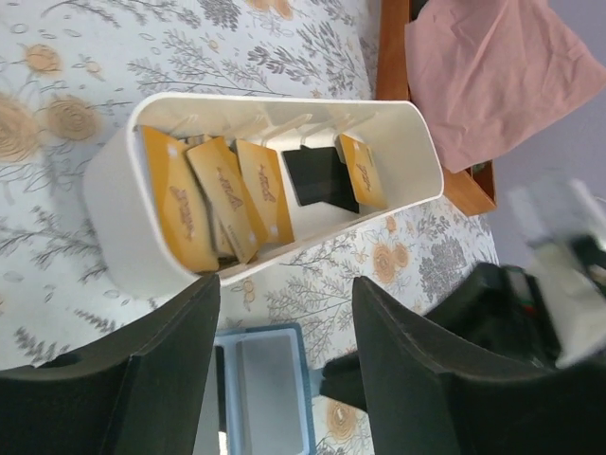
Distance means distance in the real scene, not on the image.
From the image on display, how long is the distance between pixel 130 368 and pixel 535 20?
566 mm

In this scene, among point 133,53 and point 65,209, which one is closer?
point 65,209

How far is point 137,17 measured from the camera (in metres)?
0.299

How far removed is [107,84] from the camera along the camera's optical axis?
269 mm

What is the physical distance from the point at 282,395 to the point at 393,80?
40.9 centimetres

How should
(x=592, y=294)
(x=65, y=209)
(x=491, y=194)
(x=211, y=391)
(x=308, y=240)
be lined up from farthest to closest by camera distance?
(x=491, y=194)
(x=308, y=240)
(x=211, y=391)
(x=65, y=209)
(x=592, y=294)

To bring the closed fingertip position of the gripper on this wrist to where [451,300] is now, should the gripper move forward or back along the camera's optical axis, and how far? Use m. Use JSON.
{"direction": "forward", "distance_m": 0.076}

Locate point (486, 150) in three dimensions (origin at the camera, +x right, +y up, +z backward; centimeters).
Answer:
(22.7, 9.6, -51.1)

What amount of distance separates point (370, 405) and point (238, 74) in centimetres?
31.9

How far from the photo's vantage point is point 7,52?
0.229m

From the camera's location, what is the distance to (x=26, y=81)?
0.232 metres

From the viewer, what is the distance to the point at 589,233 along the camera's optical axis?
14.8 centimetres

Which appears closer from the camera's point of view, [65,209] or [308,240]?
[65,209]

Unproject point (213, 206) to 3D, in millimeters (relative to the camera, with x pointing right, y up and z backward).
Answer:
(-59, 14, -268)

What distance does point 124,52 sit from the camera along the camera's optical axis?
28.4cm

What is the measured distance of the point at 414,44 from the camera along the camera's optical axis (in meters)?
0.495

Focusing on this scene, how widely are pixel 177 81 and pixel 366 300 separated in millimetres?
260

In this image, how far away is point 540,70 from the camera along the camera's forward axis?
0.480 meters

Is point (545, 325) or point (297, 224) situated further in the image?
point (297, 224)

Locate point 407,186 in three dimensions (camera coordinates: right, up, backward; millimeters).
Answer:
(116, 46, -457)

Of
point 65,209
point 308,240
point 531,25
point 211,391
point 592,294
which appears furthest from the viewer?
point 531,25

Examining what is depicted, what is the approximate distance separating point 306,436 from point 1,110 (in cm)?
29.3

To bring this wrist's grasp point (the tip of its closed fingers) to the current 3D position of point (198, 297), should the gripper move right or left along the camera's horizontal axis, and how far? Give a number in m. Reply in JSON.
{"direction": "left", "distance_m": 0.024}

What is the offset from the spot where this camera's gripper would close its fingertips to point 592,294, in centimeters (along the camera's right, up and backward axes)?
(12.1, -0.6, -1.3)

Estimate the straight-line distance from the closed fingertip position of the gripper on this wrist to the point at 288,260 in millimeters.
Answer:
203

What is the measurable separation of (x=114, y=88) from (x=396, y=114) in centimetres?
27.0

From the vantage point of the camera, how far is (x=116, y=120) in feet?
0.878
